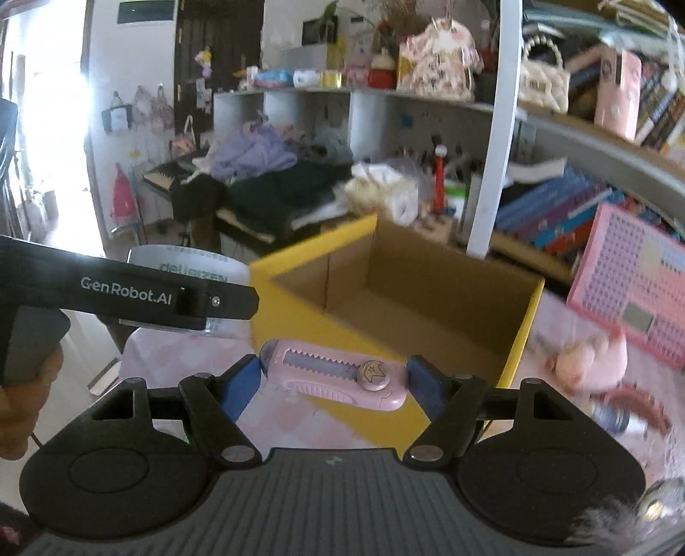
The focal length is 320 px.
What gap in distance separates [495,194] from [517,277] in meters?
0.296

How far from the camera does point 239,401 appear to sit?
104 millimetres

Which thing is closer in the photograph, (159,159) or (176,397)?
(176,397)

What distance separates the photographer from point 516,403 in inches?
3.03

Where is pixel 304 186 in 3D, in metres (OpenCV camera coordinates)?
(-0.054, -0.201, 0.632)

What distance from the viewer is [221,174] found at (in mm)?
732

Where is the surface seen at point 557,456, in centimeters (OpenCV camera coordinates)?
(4.6, 3.5, 4.6)

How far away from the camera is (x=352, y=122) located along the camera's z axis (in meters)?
0.784

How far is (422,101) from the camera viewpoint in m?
0.849

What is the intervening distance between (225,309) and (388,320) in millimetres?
306

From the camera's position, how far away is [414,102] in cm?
86.7

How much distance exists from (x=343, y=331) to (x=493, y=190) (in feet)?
1.599

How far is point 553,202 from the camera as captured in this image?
530mm

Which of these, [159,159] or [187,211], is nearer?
[187,211]

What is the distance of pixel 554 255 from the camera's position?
0.562 meters

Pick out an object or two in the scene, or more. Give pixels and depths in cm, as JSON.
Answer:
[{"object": "pink utility knife", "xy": [334, 374], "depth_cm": 12.5}]

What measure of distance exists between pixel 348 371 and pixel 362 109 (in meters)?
0.849

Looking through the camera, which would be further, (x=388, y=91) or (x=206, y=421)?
(x=388, y=91)
